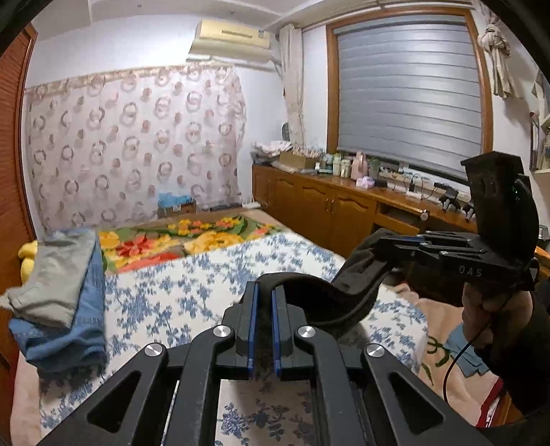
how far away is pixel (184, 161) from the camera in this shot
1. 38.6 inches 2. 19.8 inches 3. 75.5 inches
3
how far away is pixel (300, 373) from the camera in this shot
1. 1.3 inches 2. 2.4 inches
2
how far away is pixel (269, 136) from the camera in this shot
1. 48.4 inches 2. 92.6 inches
2
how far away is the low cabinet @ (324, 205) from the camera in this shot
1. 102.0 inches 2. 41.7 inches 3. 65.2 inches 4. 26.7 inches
3
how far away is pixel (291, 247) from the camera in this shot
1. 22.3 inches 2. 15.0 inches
1
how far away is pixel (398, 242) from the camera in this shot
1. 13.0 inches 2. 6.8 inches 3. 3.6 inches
2
